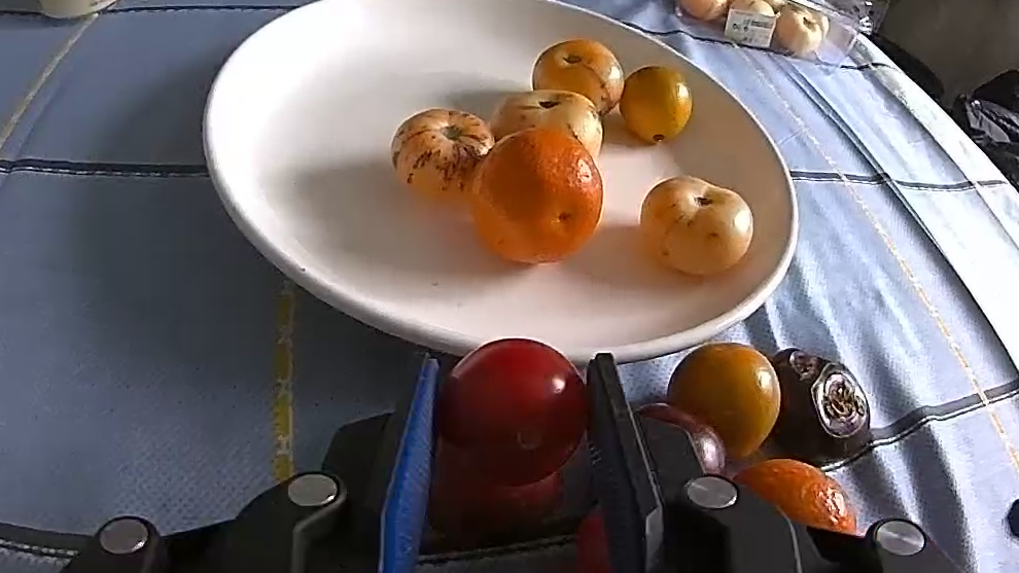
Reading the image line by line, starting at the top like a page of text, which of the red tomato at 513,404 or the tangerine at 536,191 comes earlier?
the tangerine
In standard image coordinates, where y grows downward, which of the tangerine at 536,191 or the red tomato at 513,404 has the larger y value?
the red tomato
